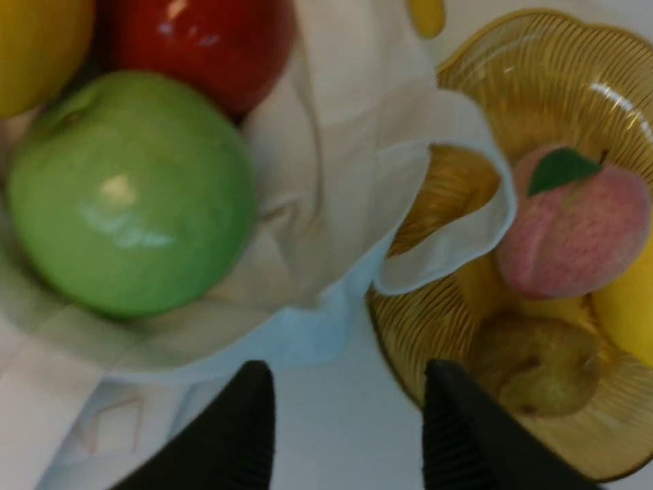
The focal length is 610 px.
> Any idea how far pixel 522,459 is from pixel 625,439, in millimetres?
Approximately 309 millimetres.
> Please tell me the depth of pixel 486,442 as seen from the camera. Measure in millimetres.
Approximately 84 millimetres.
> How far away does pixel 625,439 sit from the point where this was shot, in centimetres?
Approximately 34.2 centimetres.
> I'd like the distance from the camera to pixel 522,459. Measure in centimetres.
Approximately 7.9 centimetres.
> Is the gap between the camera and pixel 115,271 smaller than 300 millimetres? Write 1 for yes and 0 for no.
1
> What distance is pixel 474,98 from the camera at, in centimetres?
Approximately 32.0 centimetres.
